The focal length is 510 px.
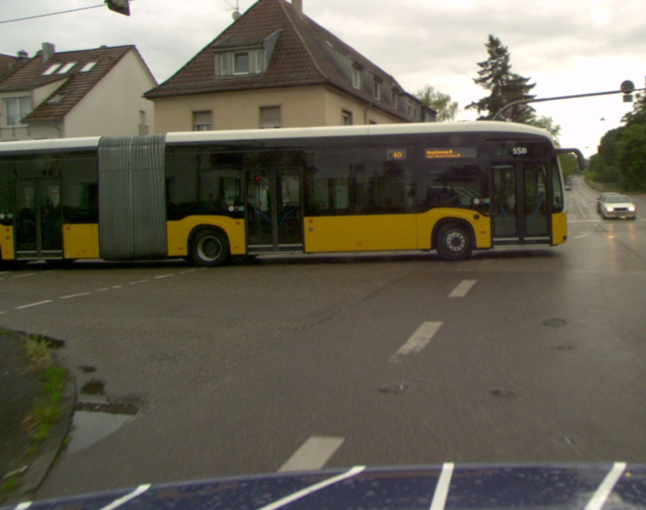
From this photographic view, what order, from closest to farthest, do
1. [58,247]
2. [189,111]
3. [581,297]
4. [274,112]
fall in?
[581,297], [58,247], [274,112], [189,111]

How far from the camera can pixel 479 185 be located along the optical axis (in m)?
12.9

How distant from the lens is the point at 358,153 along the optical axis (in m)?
12.0

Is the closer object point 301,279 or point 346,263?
point 301,279

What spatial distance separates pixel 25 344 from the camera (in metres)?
7.58

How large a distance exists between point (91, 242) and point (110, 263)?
0.70 meters

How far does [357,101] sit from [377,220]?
1813cm

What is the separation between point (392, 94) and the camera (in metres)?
35.7

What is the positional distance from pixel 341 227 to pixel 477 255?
348 cm

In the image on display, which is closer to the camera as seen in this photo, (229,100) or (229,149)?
(229,149)

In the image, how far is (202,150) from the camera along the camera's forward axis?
13019 mm

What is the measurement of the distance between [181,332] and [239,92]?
71.7 feet

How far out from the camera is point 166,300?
9.96 meters

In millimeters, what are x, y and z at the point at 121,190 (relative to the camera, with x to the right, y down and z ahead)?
(-4626, -1616, 13807)

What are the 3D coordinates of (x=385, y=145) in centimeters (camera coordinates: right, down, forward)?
(151, -256, 1182)

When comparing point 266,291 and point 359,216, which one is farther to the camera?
point 359,216

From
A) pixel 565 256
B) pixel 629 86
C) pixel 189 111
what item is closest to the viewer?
pixel 565 256

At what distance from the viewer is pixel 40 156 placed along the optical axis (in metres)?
14.5

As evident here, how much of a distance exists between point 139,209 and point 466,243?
7966 mm

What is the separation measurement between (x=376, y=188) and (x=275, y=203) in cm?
244

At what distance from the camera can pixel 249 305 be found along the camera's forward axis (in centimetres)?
881

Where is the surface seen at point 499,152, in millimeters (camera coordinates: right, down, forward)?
(4087, -2351, 11028)

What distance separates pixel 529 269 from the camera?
9.68 metres
